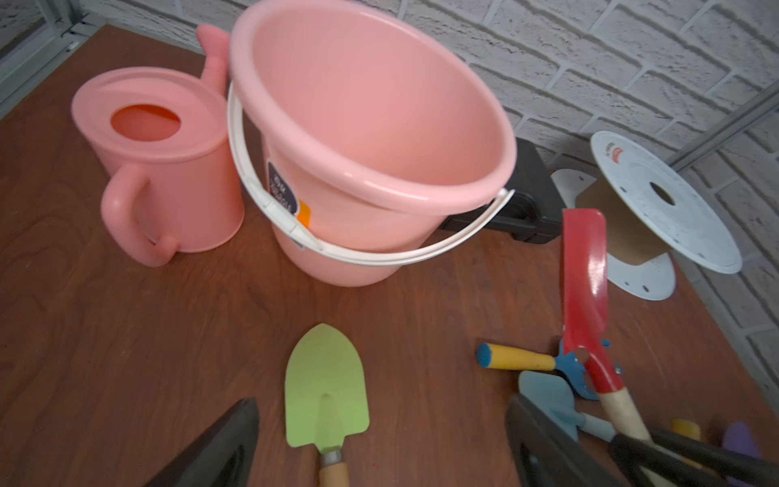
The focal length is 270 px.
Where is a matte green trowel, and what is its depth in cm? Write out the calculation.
Location: (324, 379)
Endpoints: (285, 406), (367, 404)
Apparent span = sqrt((367 - 285)^2 + (406 - 404)^2) = 82 px
True span ≈ 7.3 cm
Depth = focal length * true span / apparent span = 270 * 7.3 / 82 = 24.0 cm
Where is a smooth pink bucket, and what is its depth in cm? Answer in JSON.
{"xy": [379, 228], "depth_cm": 18.7}
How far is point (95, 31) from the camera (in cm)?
37.2
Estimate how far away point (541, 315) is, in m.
0.383
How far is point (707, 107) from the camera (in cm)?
54.9
